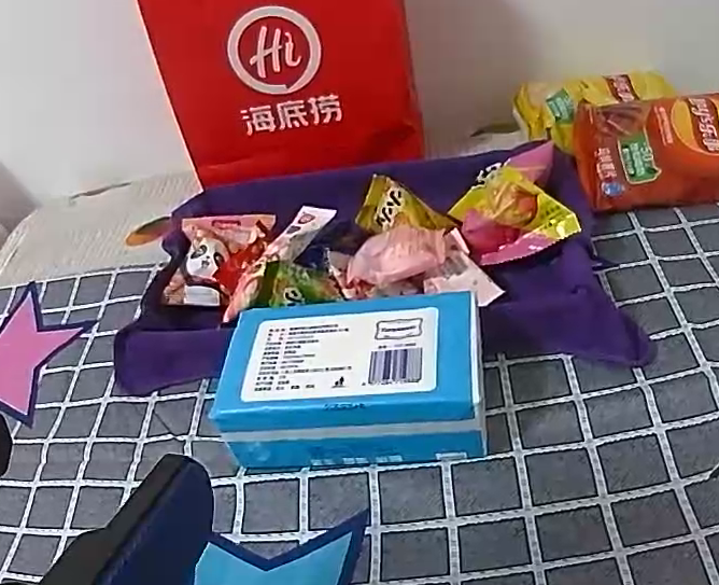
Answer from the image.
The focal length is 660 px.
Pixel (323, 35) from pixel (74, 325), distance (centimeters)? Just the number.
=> 33.7
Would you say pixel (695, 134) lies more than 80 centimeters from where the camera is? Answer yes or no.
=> no
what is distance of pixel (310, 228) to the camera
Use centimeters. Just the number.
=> 49.9
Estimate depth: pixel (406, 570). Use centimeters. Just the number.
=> 32.9
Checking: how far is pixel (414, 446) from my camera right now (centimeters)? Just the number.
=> 37.3
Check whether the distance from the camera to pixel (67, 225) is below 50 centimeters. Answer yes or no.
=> no
